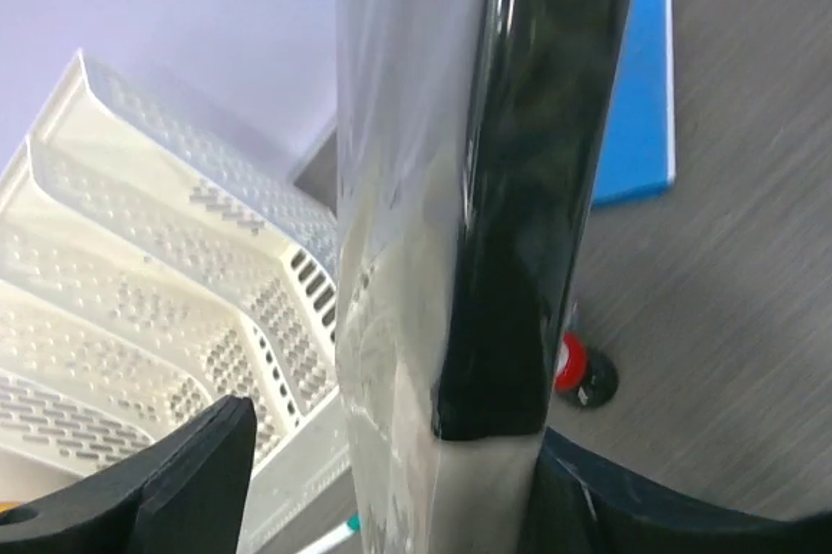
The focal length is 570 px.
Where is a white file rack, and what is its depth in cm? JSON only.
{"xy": [137, 279], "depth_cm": 56.0}
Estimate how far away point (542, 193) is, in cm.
7.7
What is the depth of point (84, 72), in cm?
39.3
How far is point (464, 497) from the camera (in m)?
0.096
